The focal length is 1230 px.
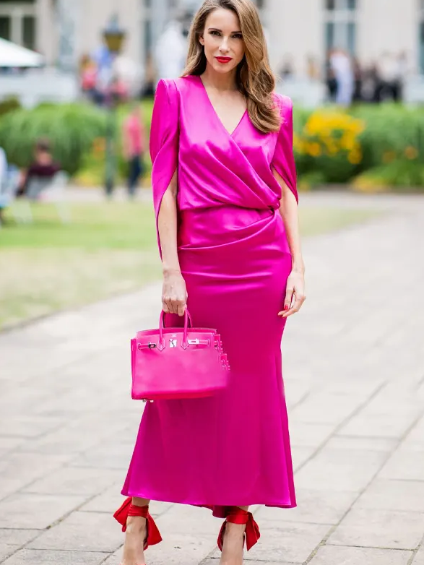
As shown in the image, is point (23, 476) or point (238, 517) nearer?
point (238, 517)

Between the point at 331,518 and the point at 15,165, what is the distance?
2283cm

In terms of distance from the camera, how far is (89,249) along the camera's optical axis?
1440 centimetres

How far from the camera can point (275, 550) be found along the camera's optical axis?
4285 mm

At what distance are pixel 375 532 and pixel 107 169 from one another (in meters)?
18.9

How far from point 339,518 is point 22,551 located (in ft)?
3.95

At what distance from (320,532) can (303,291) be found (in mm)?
1047

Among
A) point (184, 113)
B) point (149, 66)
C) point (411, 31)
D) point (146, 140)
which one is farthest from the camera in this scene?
point (411, 31)

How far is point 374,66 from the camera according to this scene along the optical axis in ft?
108

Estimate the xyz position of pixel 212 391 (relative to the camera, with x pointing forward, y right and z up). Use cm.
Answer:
(377, 0, -33)

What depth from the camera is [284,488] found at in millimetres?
3943

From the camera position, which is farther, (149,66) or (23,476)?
(149,66)

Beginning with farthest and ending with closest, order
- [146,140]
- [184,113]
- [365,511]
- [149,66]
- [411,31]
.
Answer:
[411,31] > [149,66] > [146,140] > [365,511] > [184,113]

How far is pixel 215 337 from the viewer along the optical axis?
3794mm

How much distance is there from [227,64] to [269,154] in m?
0.31

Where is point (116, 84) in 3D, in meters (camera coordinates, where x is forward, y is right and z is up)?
(28.08, -2.17, 4.50)

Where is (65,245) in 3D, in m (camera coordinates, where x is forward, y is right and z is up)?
(14.87, -1.77, 0.45)

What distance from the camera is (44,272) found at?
12.4 m

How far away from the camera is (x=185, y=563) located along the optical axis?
415cm

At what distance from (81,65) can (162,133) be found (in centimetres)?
3113

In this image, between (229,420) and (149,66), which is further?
(149,66)

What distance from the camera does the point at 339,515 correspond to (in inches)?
184

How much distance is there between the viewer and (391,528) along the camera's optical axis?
4505 millimetres
